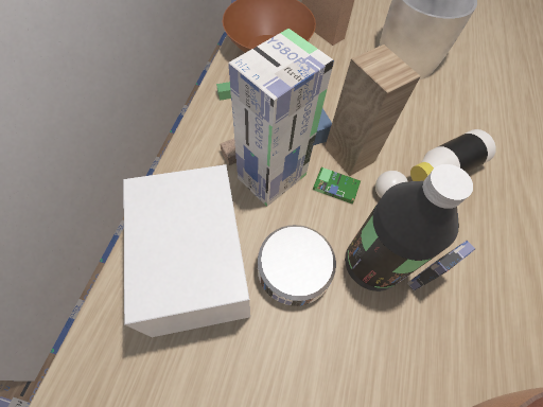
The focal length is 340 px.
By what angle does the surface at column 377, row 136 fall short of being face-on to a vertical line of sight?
about 90°

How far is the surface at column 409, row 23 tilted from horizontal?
about 89°

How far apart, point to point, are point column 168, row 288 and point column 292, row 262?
about 13.1 centimetres

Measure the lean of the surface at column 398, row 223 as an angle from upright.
about 30°

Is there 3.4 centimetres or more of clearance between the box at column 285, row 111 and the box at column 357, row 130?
yep

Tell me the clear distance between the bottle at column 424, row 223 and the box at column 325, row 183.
about 4.5 centimetres

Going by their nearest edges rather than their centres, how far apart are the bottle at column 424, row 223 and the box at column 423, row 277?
about 0.9 centimetres

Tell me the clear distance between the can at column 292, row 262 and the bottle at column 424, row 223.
about 1.8 centimetres

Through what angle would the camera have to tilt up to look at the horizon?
about 62°

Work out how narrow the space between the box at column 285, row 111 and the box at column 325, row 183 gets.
about 1.5 centimetres

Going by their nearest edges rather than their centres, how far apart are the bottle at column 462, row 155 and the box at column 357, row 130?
about 4.5 centimetres

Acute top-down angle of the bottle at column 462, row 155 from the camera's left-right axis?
about 29°

